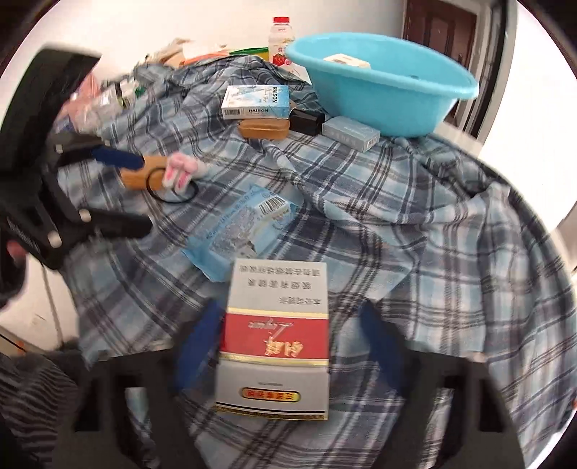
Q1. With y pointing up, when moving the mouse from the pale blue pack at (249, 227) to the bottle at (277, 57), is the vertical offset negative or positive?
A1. positive

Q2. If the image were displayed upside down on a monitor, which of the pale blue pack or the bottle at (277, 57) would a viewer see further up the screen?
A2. the pale blue pack

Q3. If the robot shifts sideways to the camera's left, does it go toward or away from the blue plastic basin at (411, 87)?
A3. away from

